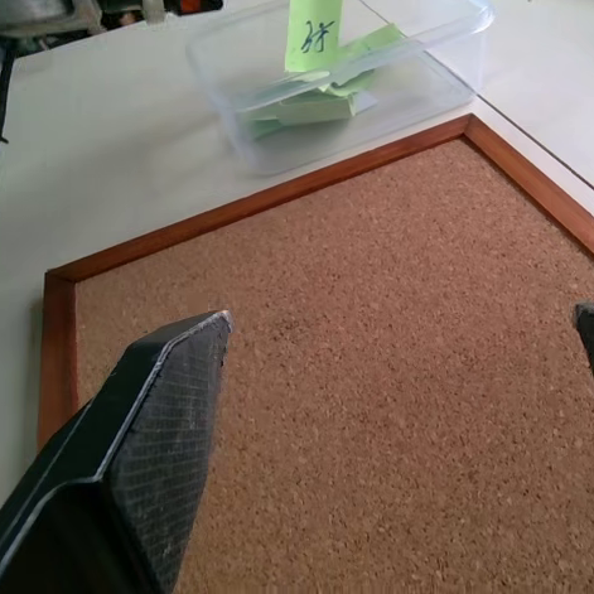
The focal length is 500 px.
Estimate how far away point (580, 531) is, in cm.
17.3
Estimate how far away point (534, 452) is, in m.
0.193
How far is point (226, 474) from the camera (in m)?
0.206
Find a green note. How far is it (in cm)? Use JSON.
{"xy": [314, 14], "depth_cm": 30.1}
